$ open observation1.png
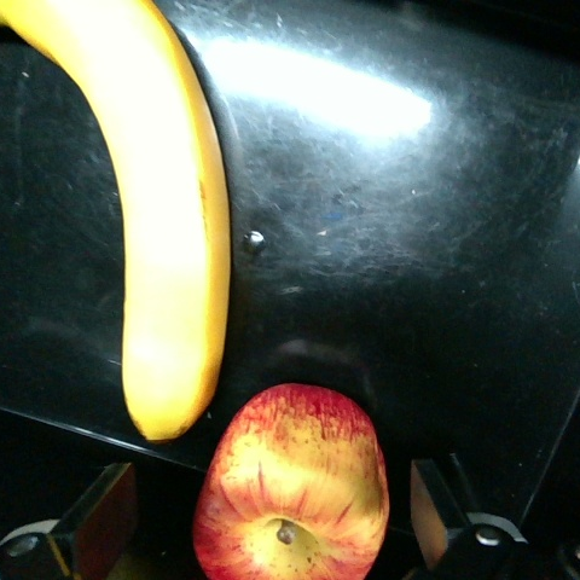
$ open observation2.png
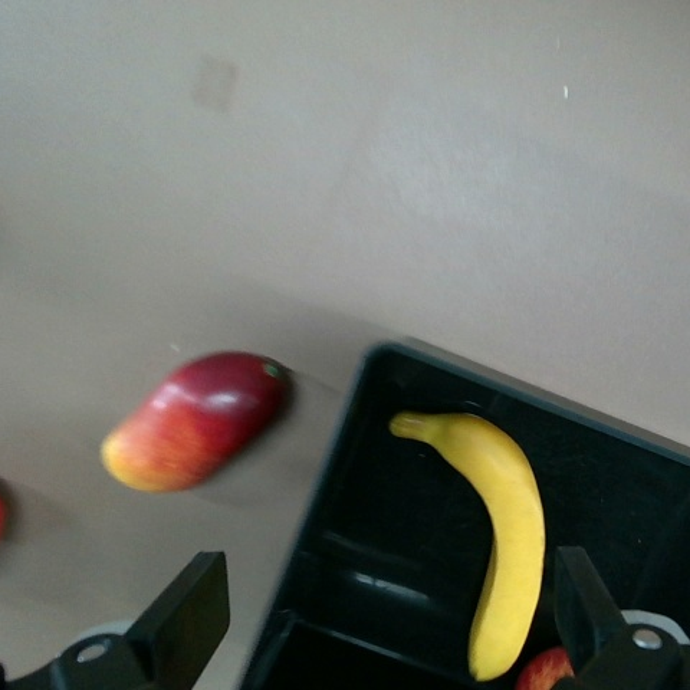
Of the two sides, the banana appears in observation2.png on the right.
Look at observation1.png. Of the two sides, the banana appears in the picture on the left.
